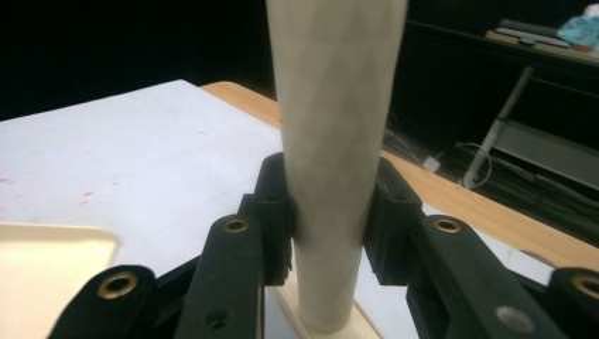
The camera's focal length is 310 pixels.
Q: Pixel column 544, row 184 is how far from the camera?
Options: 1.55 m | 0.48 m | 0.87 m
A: 1.55 m
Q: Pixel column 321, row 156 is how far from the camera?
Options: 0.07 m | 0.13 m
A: 0.07 m
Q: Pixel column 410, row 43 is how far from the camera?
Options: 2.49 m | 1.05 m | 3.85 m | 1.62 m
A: 1.62 m
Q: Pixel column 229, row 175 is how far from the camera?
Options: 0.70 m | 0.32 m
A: 0.32 m
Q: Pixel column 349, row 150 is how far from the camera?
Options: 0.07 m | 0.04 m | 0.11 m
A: 0.07 m
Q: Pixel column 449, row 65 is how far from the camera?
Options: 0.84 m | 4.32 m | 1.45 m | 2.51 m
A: 1.45 m
